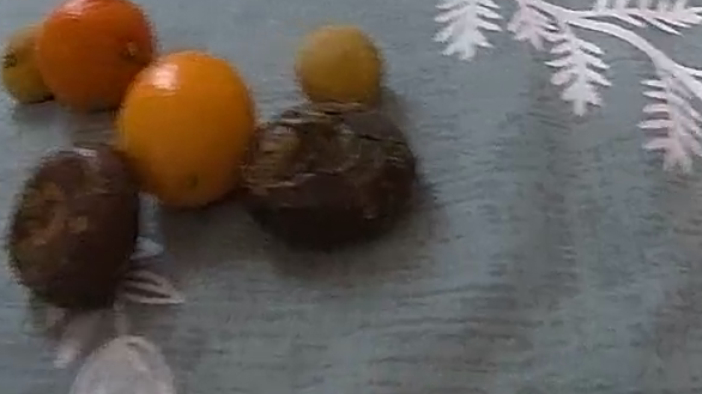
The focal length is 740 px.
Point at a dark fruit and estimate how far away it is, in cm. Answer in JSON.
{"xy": [73, 222], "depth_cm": 17.0}
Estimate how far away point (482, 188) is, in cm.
17.9
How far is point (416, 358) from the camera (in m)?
0.15
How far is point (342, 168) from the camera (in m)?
0.17
